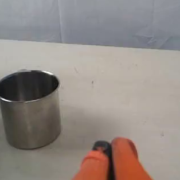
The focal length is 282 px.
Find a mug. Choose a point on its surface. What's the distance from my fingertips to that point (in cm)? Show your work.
Where the fingertips would meet: at (111, 160), depth ≈ 12.0 cm
Mug: at (29, 109), depth ≈ 35.8 cm
Ahead = object depth - fingertip depth = 35.8 - 12.0 = 23.8 cm
Right of the fingertips ≈ -10.5 cm
Down from the fingertips ≈ -0.2 cm
Distance = √(ahead² + right² + down²) = √(23.8² + (-10.5)² + (-0.2)²) = 26.0 cm
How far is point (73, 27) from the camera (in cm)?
74.7
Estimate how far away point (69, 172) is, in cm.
36.0
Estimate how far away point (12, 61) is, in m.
0.628
